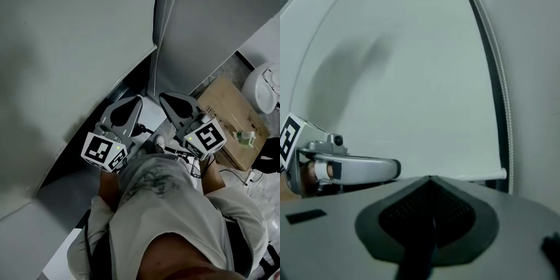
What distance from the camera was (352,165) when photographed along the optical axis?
0.124 metres

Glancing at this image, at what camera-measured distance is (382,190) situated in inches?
3.39

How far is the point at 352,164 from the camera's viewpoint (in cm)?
12.4

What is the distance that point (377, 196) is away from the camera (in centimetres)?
7.4

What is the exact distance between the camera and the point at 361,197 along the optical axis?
70mm

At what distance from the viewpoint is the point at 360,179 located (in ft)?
0.416

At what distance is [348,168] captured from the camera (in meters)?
0.123
